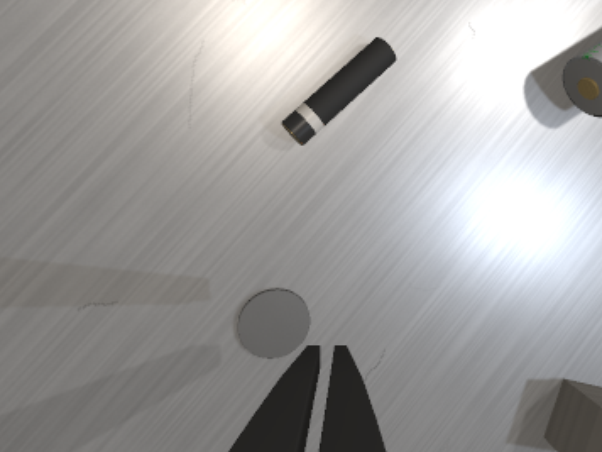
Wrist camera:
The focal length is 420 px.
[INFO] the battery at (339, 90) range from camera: 5 inches
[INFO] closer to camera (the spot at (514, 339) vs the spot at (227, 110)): the spot at (227, 110)
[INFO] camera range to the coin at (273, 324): 6 inches
